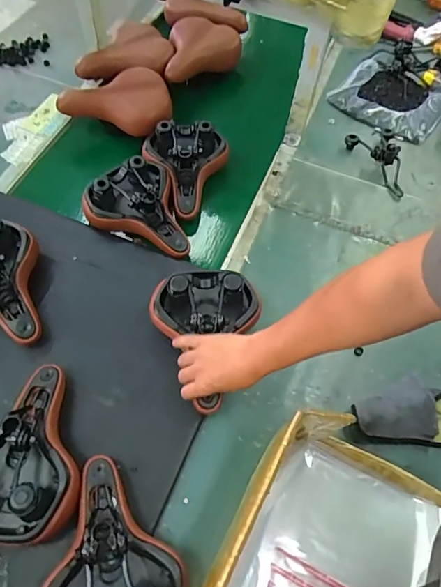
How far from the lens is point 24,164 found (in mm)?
1024

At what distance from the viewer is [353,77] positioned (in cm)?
117.2

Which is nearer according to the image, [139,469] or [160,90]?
[139,469]

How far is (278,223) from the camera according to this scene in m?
0.942

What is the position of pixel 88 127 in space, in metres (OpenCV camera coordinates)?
(-0.361, -0.452, 1.195)

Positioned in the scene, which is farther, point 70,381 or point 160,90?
point 160,90

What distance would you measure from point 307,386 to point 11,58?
118.7cm

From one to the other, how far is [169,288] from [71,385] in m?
0.231

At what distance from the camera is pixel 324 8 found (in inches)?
32.30

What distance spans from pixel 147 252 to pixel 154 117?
351mm

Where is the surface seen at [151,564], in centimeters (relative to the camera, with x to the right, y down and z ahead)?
(-9.5, 37.1, 60.0)

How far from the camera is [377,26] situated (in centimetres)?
81.8

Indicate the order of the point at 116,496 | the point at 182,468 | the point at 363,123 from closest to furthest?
1. the point at 116,496
2. the point at 182,468
3. the point at 363,123

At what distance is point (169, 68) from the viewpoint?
106.8cm

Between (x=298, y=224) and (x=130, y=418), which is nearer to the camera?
(x=130, y=418)

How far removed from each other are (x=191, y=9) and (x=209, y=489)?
1198 mm

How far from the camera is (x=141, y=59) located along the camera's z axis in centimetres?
111.9

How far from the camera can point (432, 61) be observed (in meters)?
1.203

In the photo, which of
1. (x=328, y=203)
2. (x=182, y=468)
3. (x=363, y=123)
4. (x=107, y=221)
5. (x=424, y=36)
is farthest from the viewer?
(x=424, y=36)

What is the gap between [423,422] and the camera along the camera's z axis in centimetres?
71.4

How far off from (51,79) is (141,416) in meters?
0.935

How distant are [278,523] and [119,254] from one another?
559mm

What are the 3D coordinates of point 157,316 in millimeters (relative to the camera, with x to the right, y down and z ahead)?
(-106, 39, 738)
